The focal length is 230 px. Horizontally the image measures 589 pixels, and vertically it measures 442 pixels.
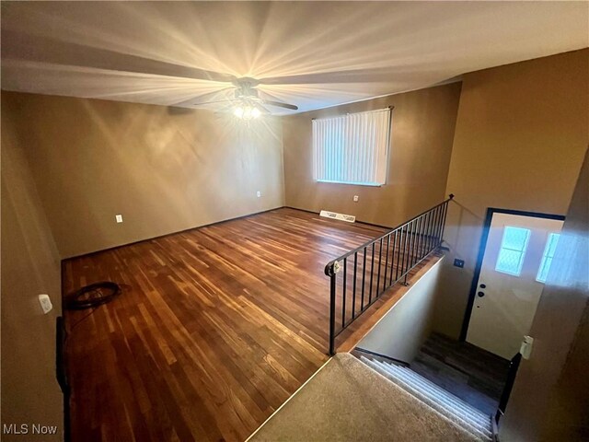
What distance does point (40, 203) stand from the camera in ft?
10.5

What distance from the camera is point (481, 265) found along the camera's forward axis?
10.4 feet

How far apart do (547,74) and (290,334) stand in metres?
3.79

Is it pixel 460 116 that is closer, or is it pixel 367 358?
pixel 367 358

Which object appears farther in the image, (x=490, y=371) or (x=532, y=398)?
(x=490, y=371)

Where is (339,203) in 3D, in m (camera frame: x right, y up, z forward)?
(1.04, 0.42, 5.27)

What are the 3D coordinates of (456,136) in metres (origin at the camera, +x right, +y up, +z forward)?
(2.26, 1.17, 3.14)

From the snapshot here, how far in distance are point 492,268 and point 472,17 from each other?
117 inches

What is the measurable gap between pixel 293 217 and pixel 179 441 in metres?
4.49

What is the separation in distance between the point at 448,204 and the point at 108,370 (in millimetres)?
4324

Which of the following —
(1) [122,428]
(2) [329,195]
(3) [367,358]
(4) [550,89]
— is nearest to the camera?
(1) [122,428]

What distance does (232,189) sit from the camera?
210 inches

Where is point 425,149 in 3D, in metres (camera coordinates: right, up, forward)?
(2.19, 1.19, 3.77)

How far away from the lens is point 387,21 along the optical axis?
1.56 meters

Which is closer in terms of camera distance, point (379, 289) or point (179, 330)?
point (179, 330)

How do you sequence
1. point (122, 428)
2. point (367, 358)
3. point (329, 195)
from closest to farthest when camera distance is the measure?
1. point (122, 428)
2. point (367, 358)
3. point (329, 195)

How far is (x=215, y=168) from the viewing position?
496 centimetres

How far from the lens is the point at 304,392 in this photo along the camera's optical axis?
1566 mm

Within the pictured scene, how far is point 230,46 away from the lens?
186cm

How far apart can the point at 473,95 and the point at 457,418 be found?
3.48 m

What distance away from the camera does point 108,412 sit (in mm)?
1509

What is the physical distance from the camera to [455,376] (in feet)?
10.2

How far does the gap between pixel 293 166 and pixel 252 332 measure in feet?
15.4
